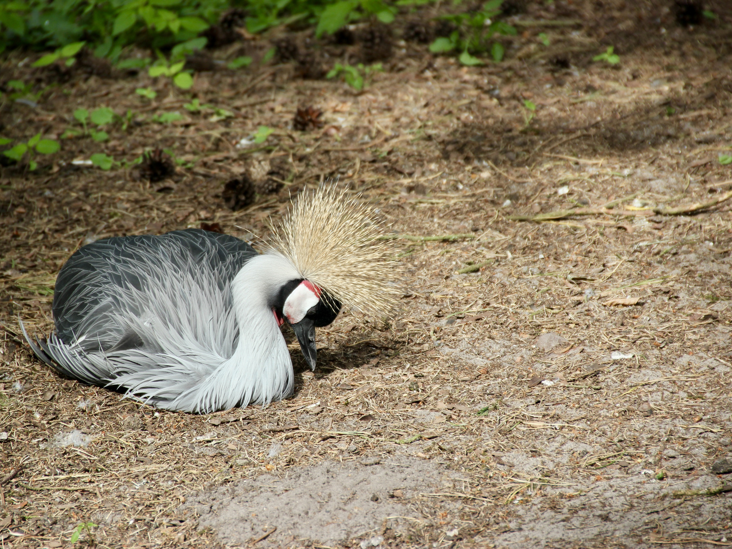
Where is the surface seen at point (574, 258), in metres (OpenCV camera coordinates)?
(1.26, -0.10, 8.09)

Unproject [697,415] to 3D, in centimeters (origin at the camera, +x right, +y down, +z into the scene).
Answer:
(139, 59, 566)

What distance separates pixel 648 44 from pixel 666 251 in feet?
16.4

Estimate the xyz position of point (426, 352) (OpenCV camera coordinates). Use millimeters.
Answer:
(319, 407, 7042)

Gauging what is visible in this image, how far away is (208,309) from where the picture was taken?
678 centimetres

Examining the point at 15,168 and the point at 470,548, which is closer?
the point at 470,548

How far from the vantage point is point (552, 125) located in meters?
10.5

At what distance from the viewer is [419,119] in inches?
432

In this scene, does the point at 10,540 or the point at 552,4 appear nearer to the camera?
the point at 10,540

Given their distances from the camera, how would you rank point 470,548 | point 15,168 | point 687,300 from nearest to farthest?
point 470,548 → point 687,300 → point 15,168

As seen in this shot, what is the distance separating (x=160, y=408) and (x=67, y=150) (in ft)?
15.8

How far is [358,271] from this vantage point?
6195 mm

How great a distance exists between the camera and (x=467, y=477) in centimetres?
524

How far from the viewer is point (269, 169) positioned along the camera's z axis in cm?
1010

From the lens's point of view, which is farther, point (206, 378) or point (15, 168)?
point (15, 168)

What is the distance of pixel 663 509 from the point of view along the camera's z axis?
4658mm

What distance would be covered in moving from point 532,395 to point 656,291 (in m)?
1.49

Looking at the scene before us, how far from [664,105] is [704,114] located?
420 mm

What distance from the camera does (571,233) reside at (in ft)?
27.8

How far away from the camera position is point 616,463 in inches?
206

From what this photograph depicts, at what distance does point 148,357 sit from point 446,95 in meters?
5.69

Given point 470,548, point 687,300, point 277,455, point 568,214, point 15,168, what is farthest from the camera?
point 15,168

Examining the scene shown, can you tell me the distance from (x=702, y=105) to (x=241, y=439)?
19.4 feet
